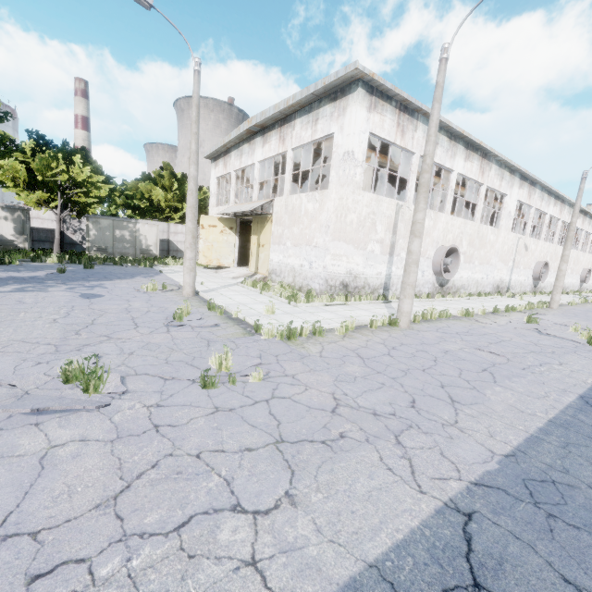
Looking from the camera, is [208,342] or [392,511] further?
[208,342]

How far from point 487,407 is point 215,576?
193 inches

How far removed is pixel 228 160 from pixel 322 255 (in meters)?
15.0

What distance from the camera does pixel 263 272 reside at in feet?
65.4

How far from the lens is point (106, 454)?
3199 mm

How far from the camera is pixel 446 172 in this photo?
2539cm

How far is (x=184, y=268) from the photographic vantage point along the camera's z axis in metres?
12.1

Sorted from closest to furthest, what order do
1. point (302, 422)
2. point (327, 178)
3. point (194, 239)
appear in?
point (302, 422) → point (194, 239) → point (327, 178)

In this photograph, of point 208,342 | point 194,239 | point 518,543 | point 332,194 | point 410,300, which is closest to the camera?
point 518,543

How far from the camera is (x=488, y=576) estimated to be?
2318mm

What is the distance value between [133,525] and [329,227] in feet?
44.3

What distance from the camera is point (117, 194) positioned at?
34594 millimetres

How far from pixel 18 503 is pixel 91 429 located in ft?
3.43

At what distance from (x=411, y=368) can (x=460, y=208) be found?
140 feet

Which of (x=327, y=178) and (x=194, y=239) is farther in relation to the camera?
(x=327, y=178)

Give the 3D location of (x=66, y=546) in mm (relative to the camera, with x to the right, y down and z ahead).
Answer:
(-1743, 1897, 2244)

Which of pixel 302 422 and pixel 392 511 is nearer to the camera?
pixel 392 511

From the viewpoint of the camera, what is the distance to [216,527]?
8.21 feet

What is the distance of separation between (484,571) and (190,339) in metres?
6.36

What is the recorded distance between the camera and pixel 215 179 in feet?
88.6

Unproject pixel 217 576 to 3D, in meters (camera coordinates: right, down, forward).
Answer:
(-0.56, 2.03, 2.14)

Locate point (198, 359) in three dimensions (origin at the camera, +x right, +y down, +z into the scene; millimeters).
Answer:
(-1968, 1278, 5969)

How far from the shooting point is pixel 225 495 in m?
2.83
